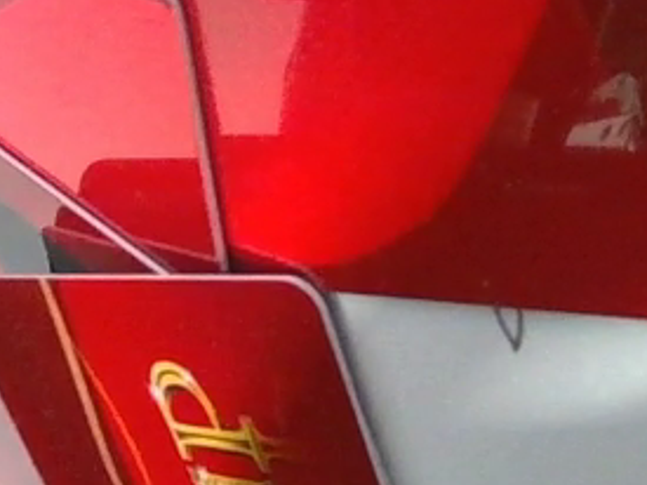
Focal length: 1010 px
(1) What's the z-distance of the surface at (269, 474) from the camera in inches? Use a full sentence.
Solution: Measured from the camera, the surface at (269, 474) is 3.6 inches away.
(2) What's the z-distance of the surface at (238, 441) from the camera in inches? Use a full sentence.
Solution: Measured from the camera, the surface at (238, 441) is 3.6 inches away.
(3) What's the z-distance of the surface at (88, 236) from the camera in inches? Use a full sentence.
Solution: Measured from the camera, the surface at (88, 236) is 3.7 inches away.
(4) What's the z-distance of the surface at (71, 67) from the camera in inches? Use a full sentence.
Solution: Measured from the camera, the surface at (71, 67) is 3.3 inches away.
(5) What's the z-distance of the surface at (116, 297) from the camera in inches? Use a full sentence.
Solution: Measured from the camera, the surface at (116, 297) is 3.7 inches away.
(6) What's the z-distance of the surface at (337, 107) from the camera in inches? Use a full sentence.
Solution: Measured from the camera, the surface at (337, 107) is 2.5 inches away.
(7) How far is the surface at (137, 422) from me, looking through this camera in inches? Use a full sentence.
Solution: The surface at (137, 422) lies at roughly 4.2 inches from the camera.
